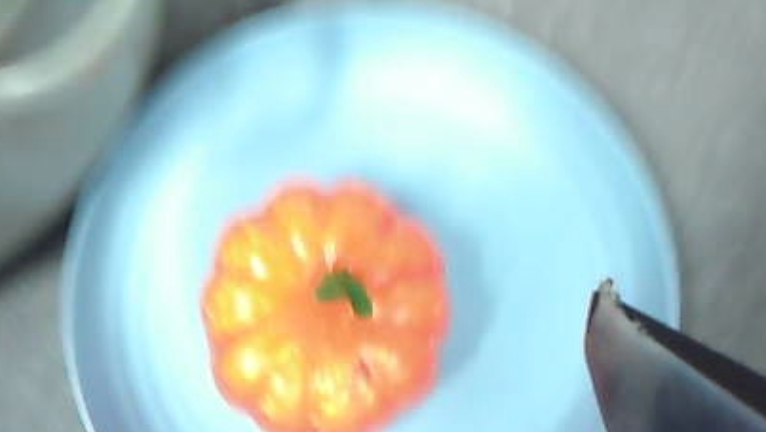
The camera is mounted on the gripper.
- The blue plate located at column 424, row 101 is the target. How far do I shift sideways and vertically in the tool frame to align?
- 5.1 cm to the right, then 2.7 cm down
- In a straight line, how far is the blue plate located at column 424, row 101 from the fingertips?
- About 19.8 cm
